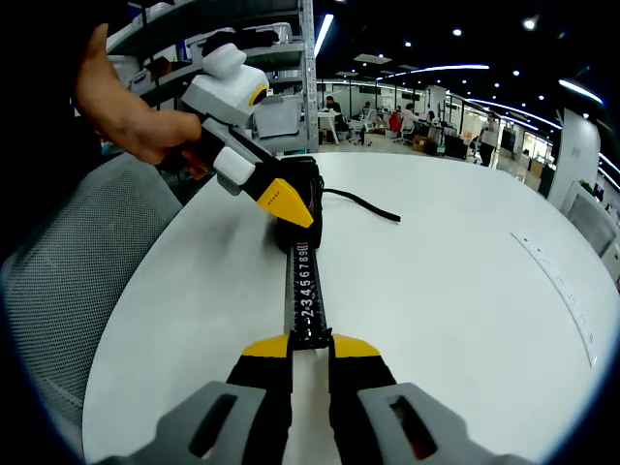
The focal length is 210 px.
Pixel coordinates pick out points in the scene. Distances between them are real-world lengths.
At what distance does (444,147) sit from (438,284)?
15.851 ft

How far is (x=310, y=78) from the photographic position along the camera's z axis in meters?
0.758

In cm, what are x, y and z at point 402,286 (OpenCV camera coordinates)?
(8.1, 4.2, 17.2)

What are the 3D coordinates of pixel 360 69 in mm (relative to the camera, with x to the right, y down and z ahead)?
(1350, -4913, 4260)

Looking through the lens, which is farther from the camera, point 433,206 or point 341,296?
point 433,206

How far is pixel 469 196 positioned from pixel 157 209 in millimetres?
605

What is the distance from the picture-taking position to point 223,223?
272 millimetres

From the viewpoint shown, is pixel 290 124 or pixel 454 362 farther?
pixel 290 124

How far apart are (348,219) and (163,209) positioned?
0.318 metres

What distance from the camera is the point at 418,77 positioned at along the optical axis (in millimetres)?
3956

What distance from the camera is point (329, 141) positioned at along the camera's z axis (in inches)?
158.87

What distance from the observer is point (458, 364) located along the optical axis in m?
0.103

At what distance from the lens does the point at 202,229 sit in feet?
0.862

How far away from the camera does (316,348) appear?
0.116 m

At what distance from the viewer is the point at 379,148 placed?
12.028 ft

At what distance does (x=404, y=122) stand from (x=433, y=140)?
87.9cm

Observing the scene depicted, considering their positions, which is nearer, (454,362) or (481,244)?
(454,362)
